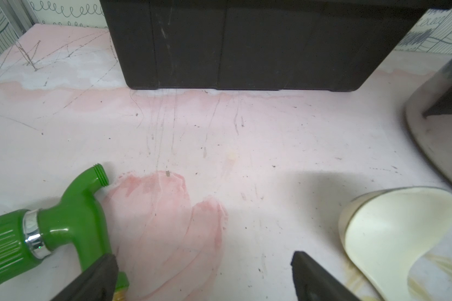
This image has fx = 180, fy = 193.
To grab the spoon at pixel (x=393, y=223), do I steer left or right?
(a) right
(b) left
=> a
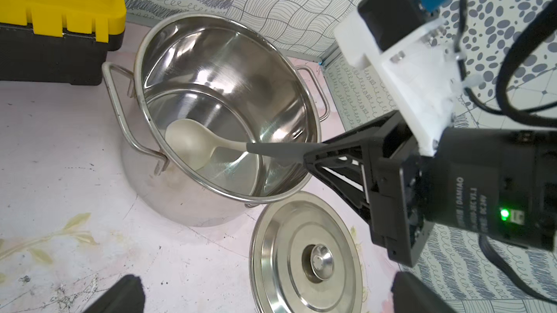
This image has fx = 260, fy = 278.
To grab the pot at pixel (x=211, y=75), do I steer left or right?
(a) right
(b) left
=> b
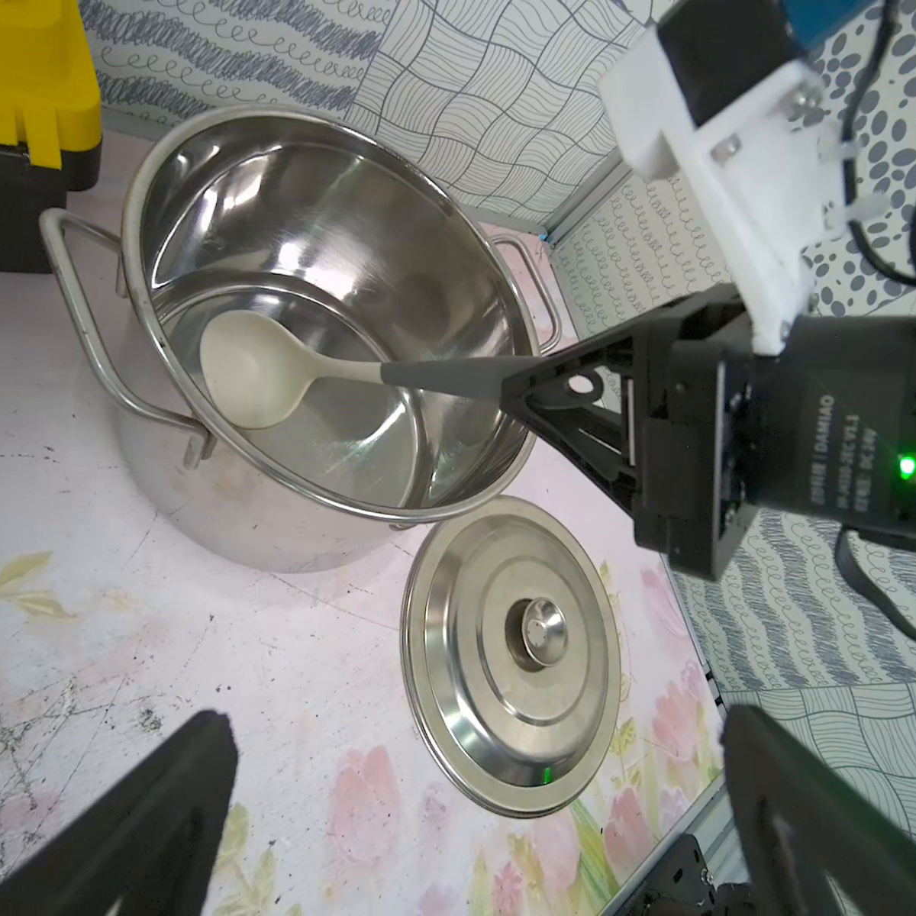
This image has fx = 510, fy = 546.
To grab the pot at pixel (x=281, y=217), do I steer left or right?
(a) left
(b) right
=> a
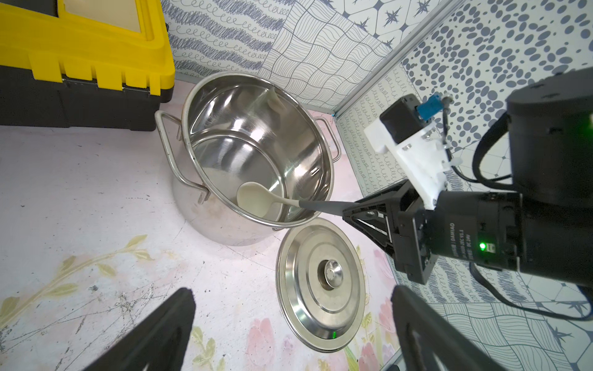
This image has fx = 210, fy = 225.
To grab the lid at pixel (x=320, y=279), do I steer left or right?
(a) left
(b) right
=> b
